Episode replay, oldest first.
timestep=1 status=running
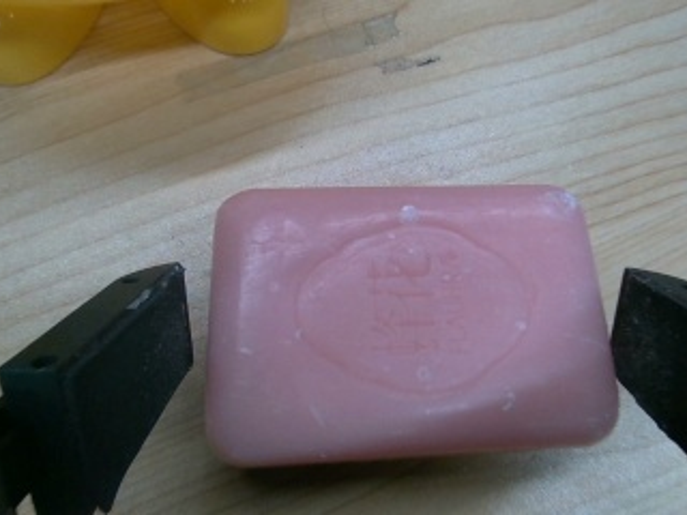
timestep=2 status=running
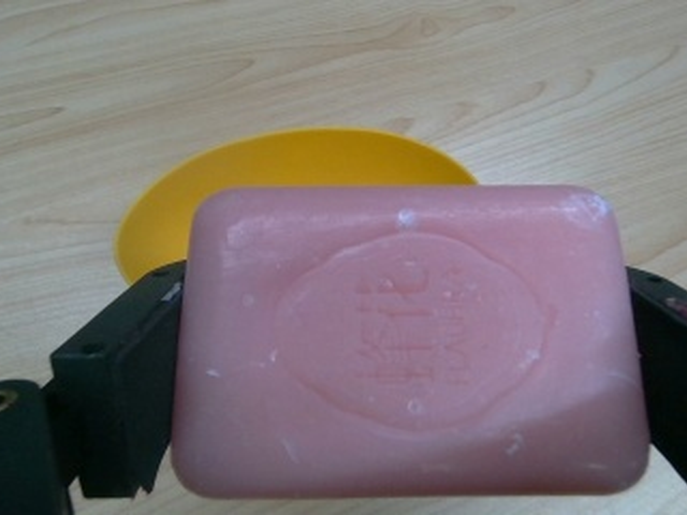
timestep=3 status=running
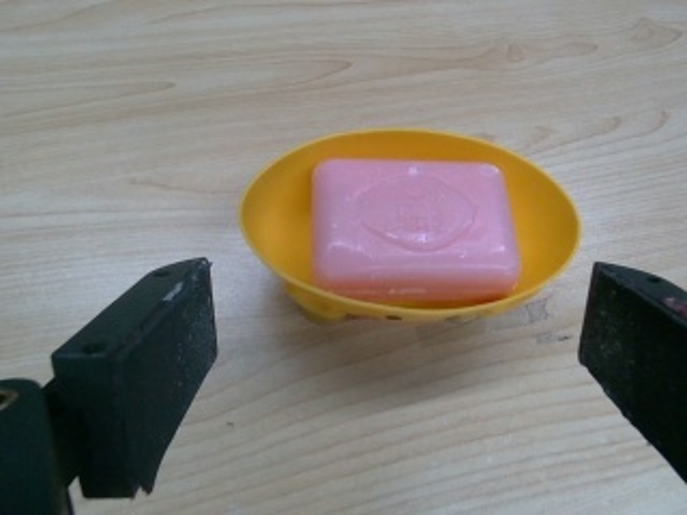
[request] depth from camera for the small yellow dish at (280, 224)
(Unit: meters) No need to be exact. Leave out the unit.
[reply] 0.18
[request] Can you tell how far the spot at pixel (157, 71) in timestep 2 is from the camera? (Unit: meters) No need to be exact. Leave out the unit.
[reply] 0.25
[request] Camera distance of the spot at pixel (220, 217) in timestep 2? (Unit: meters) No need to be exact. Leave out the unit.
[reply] 0.08
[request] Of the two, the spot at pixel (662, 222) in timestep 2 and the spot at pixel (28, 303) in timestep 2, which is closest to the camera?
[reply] spot at pixel (28, 303) in timestep 2
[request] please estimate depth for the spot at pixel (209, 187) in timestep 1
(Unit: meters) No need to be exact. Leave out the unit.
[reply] 0.12
